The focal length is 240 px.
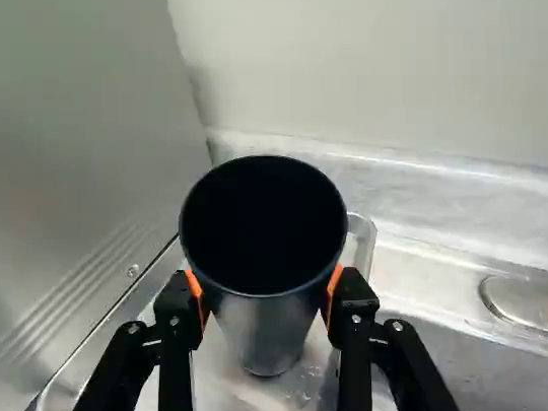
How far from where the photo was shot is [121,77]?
20.6 cm

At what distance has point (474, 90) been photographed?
0.249 meters

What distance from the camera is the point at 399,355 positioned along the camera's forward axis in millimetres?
107

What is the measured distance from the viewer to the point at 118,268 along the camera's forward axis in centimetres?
23.9

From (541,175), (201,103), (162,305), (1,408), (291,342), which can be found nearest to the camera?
(162,305)

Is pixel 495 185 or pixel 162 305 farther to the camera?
pixel 495 185

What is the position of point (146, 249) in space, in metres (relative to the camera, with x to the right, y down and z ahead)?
(-0.146, 0.051, 0.270)

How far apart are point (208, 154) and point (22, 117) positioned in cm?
20.5

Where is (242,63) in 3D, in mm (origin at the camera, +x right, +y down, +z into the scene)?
(-42, -180, 315)

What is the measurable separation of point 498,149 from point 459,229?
0.327 ft

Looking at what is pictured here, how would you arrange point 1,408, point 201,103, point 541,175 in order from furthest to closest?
point 201,103 > point 541,175 > point 1,408

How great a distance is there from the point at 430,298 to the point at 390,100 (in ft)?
0.725

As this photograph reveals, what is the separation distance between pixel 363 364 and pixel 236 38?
1.126 feet

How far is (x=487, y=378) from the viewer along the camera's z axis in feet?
0.707

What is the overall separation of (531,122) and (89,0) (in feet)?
1.310

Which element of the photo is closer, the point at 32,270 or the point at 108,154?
the point at 32,270

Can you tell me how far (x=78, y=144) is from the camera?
184mm

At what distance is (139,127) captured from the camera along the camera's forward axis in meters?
0.231

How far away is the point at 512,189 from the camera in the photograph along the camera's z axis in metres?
0.266

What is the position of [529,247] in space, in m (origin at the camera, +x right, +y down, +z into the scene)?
(0.300, 0.049, 0.291)

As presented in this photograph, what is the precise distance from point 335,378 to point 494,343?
0.160 m

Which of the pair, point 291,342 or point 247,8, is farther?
point 247,8

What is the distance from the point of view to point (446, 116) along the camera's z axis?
0.271 m
